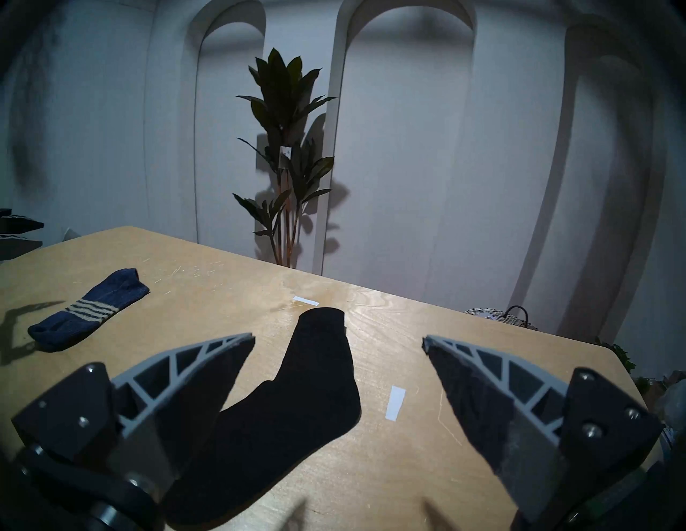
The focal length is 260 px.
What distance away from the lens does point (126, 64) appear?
1.609 metres

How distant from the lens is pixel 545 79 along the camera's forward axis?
1078mm

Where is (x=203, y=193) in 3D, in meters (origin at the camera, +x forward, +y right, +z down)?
(2.213, -1.197, -0.634)

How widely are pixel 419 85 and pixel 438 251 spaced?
3.357ft

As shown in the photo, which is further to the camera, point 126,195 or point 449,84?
point 126,195

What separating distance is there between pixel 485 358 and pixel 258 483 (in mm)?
181

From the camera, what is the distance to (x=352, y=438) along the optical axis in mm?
214

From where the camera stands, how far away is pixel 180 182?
2.077 metres

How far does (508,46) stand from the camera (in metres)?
1.091

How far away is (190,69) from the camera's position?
1.812 metres

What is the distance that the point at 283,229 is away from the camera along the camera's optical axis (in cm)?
178.7

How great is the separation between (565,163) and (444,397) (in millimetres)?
1781

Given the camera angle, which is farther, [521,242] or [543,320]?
[543,320]

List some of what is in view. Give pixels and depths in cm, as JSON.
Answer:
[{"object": "white tape strip", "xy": [395, 402], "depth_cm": 25.5}, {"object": "sock", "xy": [293, 400], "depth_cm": 23.5}]

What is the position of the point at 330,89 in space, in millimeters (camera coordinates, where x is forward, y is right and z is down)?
(1496, -56, -1068)

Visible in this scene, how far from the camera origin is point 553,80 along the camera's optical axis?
106.3 centimetres

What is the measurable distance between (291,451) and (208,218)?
8.002ft

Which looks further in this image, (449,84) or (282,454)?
(449,84)
